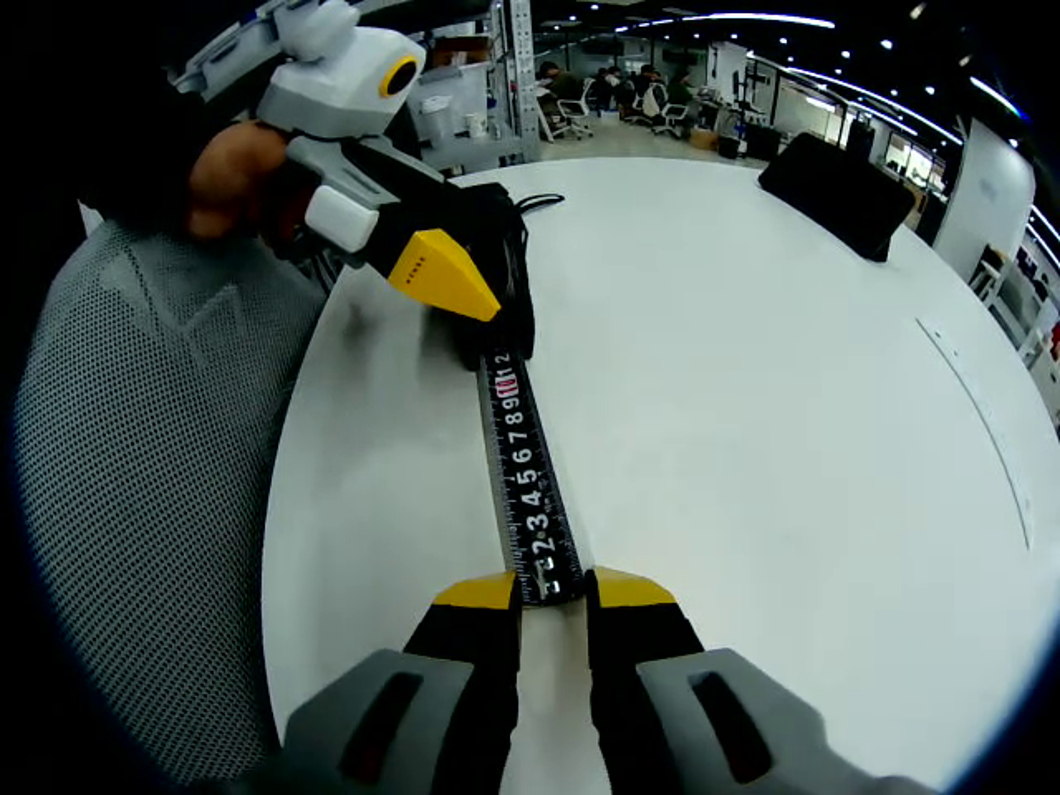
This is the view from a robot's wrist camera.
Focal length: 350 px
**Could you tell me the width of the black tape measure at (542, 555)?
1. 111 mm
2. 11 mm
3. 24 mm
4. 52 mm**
3

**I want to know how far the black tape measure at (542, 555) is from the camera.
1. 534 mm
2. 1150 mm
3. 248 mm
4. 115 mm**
4

